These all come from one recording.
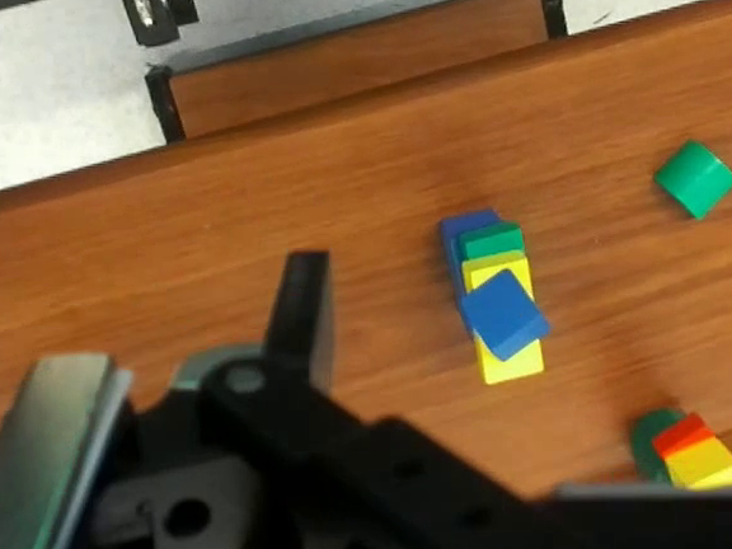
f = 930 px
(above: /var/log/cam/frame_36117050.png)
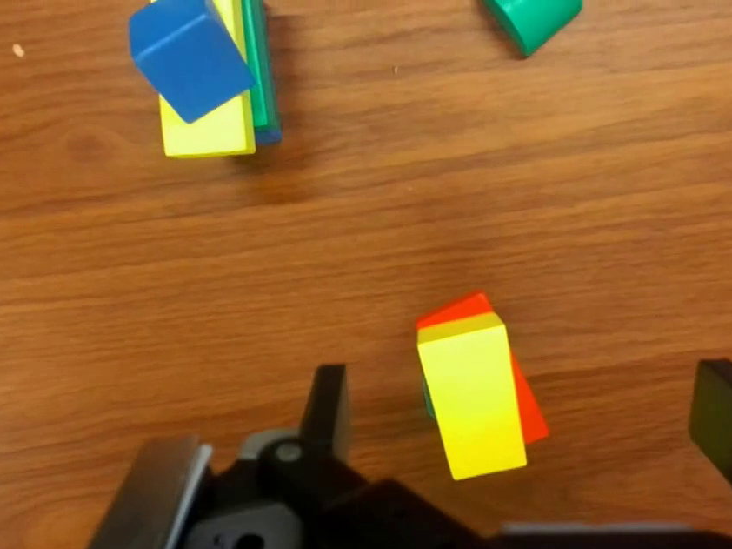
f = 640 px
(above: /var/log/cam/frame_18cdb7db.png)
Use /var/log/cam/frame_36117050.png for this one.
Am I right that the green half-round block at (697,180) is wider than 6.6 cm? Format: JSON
{"estimate": false}
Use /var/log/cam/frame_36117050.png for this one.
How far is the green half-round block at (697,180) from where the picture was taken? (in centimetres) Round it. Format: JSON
{"estimate_cm": 51}
